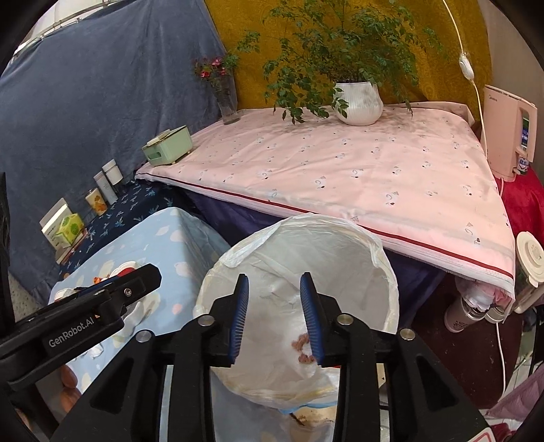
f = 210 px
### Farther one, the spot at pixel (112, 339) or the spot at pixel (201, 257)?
the spot at pixel (201, 257)

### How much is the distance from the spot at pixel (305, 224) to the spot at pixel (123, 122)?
approx. 1.105 metres

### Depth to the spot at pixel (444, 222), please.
approx. 0.210 metres

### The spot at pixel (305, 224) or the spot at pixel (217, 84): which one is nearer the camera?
the spot at pixel (305, 224)

